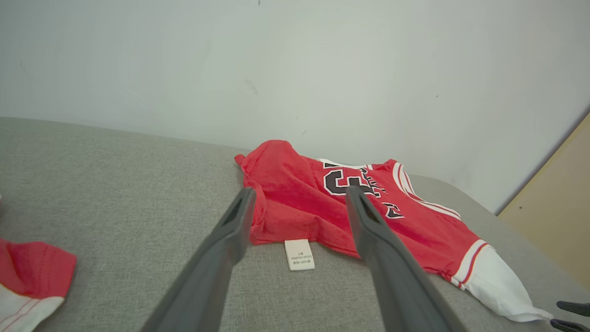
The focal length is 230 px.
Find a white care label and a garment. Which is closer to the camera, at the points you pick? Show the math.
White care label: pixel (300, 257), depth ≈ 21.4 cm
Garment: pixel (300, 183), depth ≈ 27.1 cm
Comparison: 21.4 < 27.1
Answer: white care label
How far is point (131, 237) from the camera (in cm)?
18.2
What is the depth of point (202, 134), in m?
0.54
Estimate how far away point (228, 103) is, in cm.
52.3
